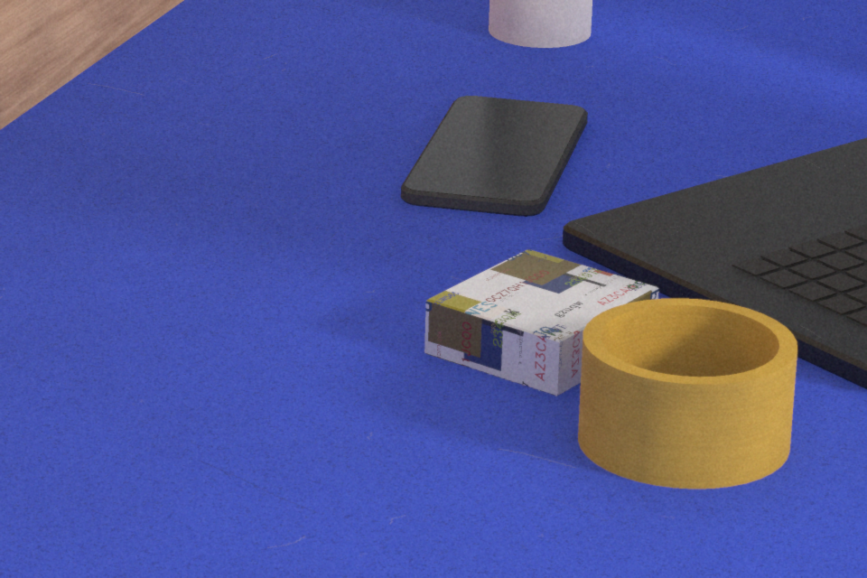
**Can you tell me which is farther away, the phone at x=495, y=156 or the box at x=526, y=319?**
the phone

**Depth reading at the point at x=386, y=55? A rough figure will do.**
around 1.9 m

**the point at x=607, y=276 or the point at x=118, y=548 nearer to camera**
the point at x=118, y=548

**the depth at the point at x=215, y=321? A rough figure will do.**
around 1.5 m

**distance the point at x=118, y=548 and the point at x=215, y=321
A rough figure will do.**
around 0.2 m

